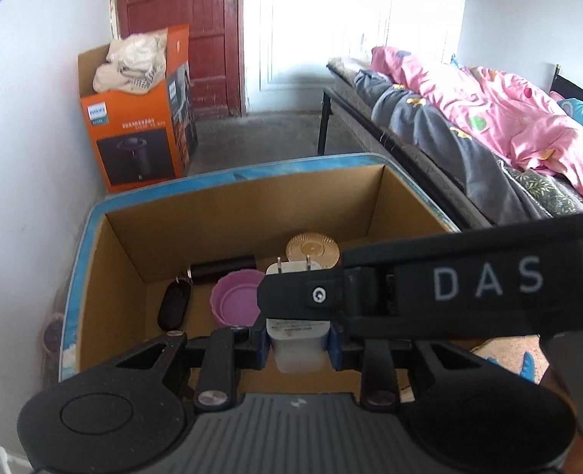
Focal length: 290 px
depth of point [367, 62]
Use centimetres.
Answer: 101.2 centimetres
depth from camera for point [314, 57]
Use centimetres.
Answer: 172.7 centimetres
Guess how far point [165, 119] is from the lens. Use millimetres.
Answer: 1067 millimetres
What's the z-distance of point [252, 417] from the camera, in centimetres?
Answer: 5.3 centimetres
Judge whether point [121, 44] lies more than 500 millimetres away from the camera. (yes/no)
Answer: yes
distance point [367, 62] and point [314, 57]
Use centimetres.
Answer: 90.9 centimetres
